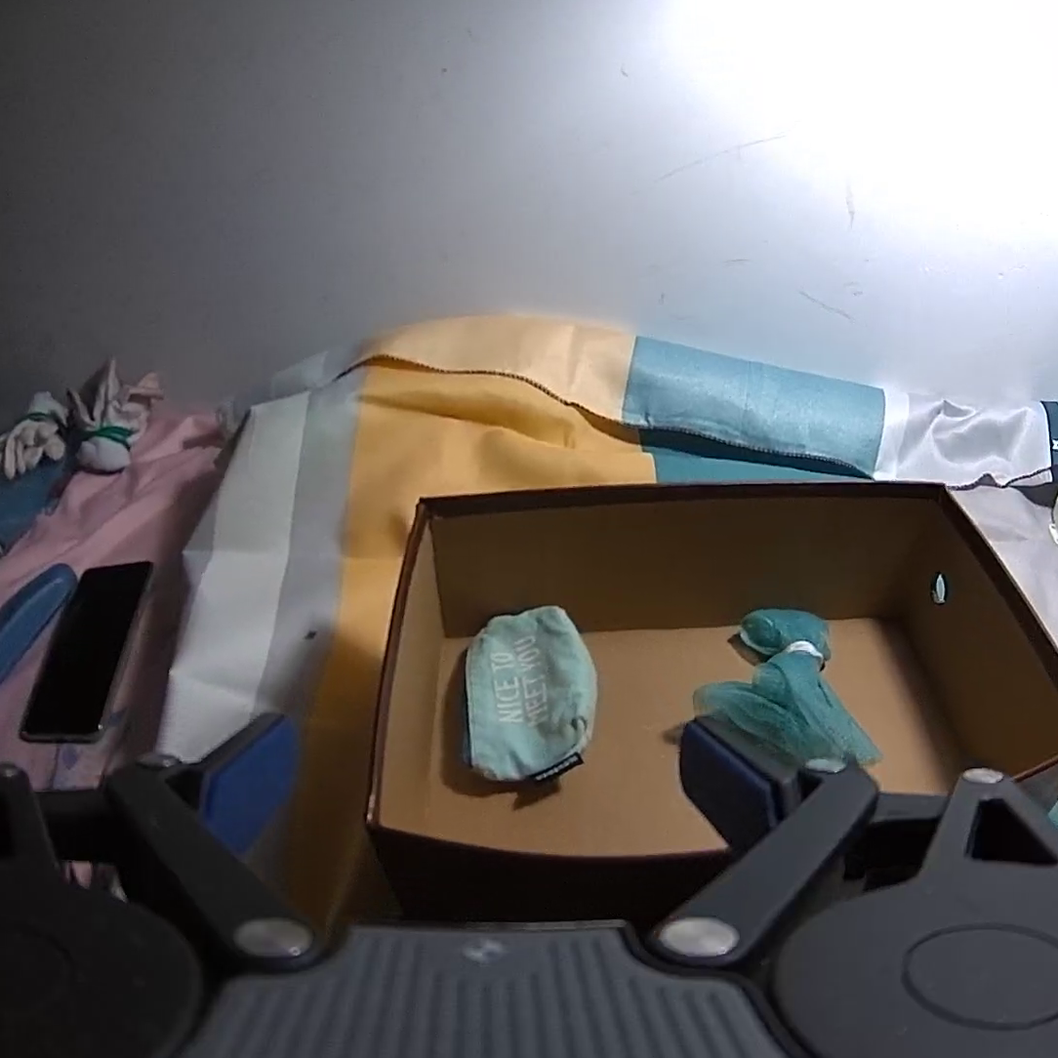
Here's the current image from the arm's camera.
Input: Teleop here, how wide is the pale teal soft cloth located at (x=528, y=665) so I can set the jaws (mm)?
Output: 72 millimeters.
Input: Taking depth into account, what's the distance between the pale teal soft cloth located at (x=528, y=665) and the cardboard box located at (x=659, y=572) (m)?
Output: 0.096 meters.
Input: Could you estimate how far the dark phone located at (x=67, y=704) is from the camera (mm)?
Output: 447 millimeters.
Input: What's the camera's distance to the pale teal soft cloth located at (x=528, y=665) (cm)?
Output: 41.2 centimeters.
